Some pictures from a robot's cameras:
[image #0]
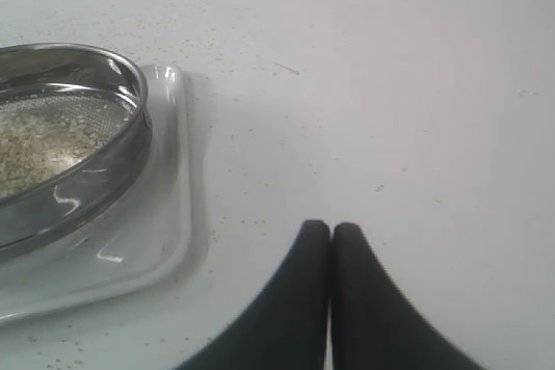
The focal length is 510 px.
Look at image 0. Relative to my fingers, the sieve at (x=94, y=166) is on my left.
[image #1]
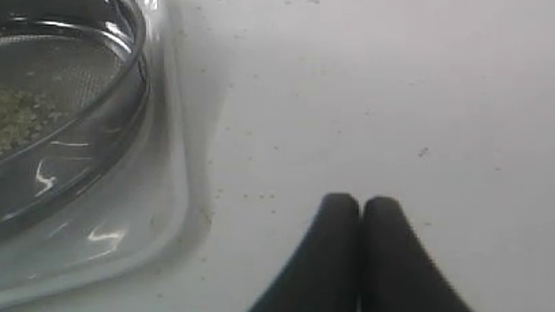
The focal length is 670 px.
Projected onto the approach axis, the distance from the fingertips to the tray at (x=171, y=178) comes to 20.6 cm.
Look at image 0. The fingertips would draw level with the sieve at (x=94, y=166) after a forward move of 19.0 cm.
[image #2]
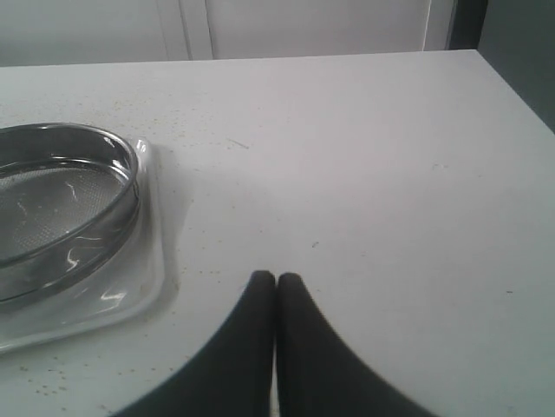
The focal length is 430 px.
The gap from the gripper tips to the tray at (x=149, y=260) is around 25.0 cm.
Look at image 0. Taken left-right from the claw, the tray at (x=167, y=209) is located 10.8 cm to the left.
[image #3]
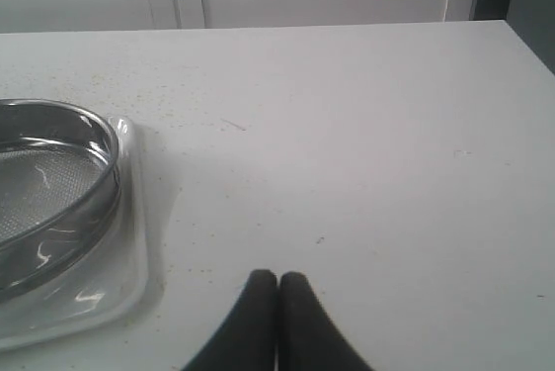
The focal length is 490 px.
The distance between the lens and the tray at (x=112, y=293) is 32.3 cm.
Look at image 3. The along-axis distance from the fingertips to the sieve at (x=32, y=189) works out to 26.8 cm.
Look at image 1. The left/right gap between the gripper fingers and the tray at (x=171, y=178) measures 9.6 cm to the left.
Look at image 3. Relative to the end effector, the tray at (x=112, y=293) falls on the left.
